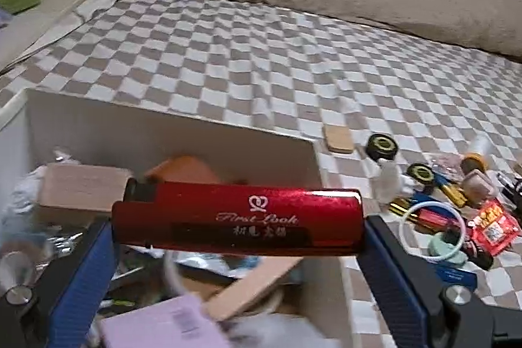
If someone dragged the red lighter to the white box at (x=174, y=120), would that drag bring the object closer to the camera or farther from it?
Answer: farther
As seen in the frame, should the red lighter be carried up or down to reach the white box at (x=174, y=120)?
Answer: up
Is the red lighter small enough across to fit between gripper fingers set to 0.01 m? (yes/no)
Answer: no
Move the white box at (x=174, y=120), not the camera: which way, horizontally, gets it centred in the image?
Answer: right
